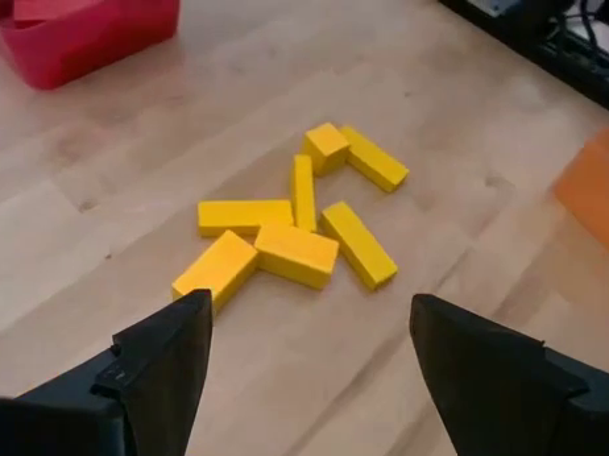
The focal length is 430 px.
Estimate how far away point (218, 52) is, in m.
0.457
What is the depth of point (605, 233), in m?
0.392
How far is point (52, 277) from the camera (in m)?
0.308
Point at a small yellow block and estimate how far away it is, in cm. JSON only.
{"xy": [239, 216], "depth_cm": 33.7}
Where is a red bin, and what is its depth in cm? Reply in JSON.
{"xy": [54, 50], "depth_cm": 37.1}
